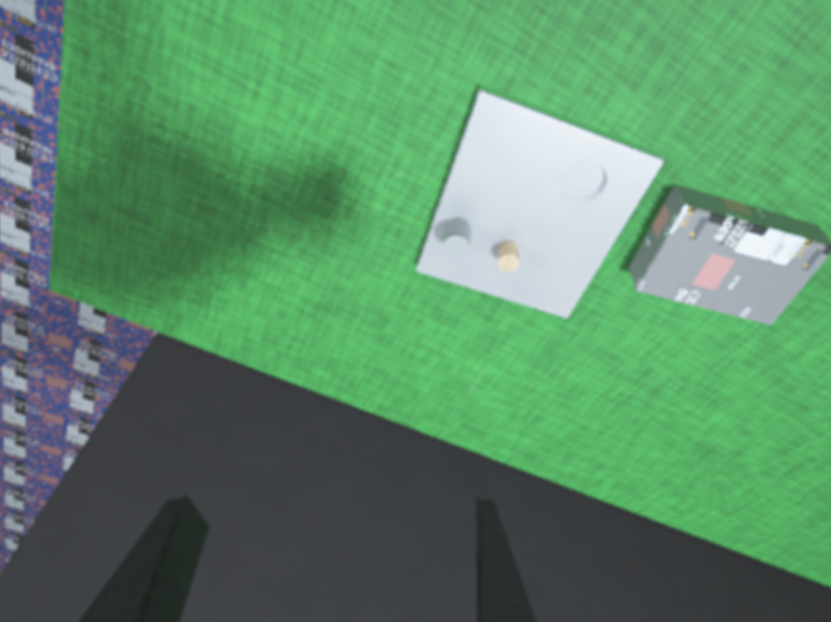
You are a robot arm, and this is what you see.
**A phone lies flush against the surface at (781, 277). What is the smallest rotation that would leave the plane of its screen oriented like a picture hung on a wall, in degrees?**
90 degrees

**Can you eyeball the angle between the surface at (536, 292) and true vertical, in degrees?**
90 degrees

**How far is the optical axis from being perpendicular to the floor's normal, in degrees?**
52 degrees

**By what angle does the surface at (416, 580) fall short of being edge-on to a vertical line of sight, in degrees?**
0 degrees

